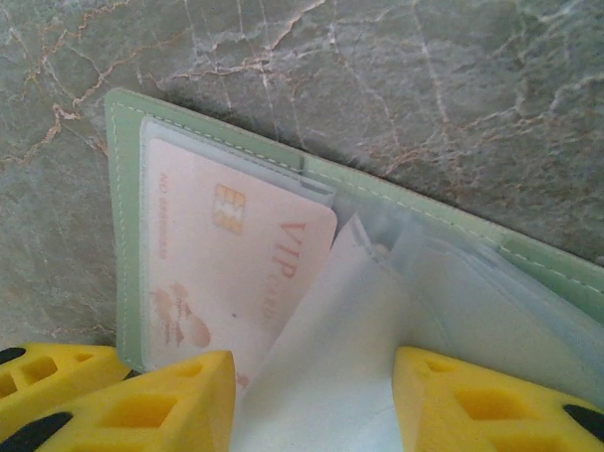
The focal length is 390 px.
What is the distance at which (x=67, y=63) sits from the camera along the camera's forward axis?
12.2 cm

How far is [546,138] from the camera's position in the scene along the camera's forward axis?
0.065 m

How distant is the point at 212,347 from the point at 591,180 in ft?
0.342

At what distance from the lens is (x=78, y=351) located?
0.156 meters

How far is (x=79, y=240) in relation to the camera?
0.507 ft

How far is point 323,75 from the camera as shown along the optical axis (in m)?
0.081

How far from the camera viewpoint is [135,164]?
10.7cm

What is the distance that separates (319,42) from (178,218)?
58mm

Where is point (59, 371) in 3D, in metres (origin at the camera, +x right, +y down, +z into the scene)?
(-0.091, 0.054, 0.147)

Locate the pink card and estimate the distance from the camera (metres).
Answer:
(217, 262), 0.104 metres

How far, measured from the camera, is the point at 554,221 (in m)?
0.069

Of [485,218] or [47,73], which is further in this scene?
[47,73]

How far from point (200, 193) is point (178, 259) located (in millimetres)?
25

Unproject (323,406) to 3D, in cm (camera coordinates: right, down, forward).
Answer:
(0.6, 4.6, 10.0)

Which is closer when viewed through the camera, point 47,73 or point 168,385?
point 168,385

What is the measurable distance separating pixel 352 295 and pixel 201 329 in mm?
56

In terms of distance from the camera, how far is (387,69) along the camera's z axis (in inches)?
2.92

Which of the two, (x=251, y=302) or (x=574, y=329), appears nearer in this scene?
(x=574, y=329)
